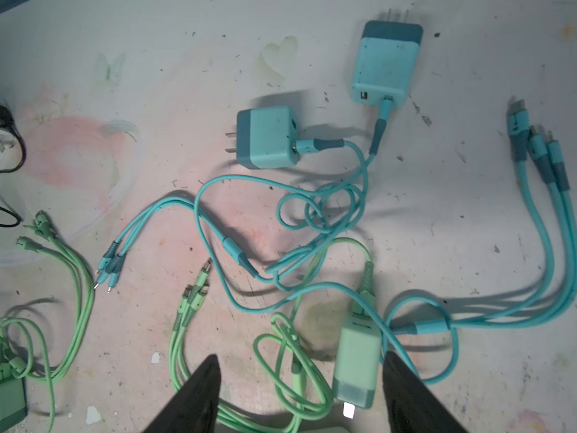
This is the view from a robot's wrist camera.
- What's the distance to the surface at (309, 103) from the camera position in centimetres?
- 21.3 centimeters
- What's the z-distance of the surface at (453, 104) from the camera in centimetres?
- 18.2 centimeters
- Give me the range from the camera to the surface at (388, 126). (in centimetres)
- 19.3 centimeters
